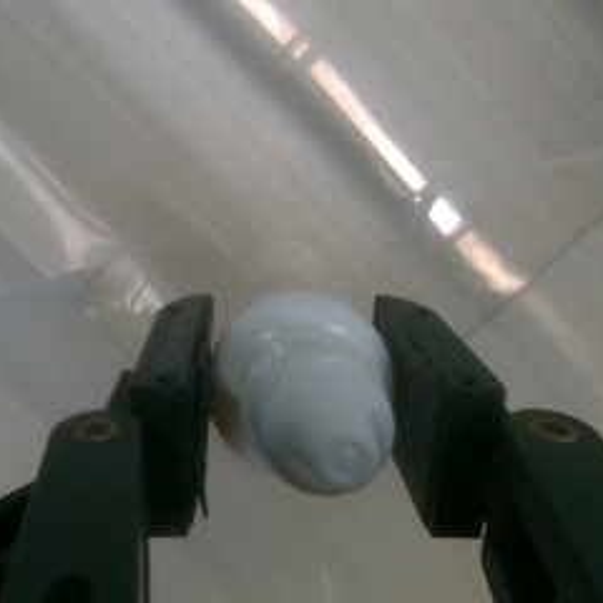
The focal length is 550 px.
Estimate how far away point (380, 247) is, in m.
0.162
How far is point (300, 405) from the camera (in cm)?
7.4
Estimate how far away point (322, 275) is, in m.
0.165
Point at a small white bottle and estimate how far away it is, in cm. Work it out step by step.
Location: (302, 358)
Endpoints: (224, 393), (388, 393)
Apparent size = 388 - 224 = 164 px
Real size ≈ 2.5 cm
Depth = focal length · real size / apparent size = 550 · 2.5 / 164 = 8.4 cm
